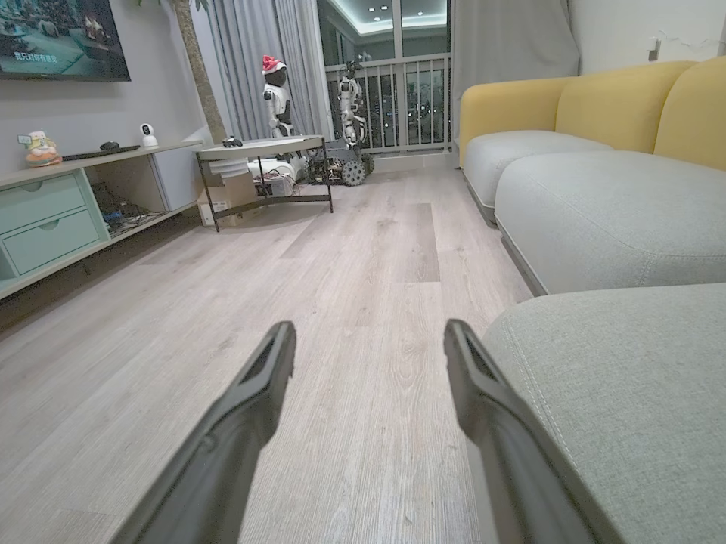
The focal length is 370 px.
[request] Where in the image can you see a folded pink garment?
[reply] No folded pink garment in view, so I can't say.
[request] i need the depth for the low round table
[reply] Approximately 2.15 m
